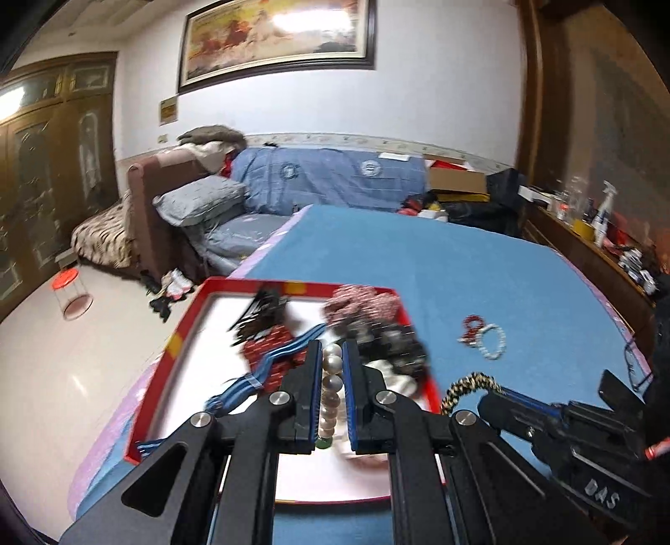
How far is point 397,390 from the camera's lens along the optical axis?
19.0 cm

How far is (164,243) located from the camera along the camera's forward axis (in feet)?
4.971

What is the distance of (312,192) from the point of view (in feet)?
5.604

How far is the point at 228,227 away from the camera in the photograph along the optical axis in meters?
1.537

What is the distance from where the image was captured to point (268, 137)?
1896mm

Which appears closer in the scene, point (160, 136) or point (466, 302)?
point (466, 302)

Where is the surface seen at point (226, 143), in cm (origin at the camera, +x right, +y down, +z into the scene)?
(-88.3, -113.6, 178.9)

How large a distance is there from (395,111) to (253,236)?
138.2 cm

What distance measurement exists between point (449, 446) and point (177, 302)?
6.096ft

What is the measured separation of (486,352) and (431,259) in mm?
257

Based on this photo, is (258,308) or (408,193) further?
(408,193)

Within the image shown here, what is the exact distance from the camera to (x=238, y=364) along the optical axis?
251 mm

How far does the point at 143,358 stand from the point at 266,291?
4.452 ft

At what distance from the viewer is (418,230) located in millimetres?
642

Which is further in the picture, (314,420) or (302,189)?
(302,189)

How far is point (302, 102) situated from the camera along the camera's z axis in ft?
5.559

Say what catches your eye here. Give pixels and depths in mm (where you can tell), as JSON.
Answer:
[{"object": "pearl bracelet", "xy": [330, 390]}, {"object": "red tray", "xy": [170, 349], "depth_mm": 225}]

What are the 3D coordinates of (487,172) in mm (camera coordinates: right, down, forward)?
(1213, -841, 1622)
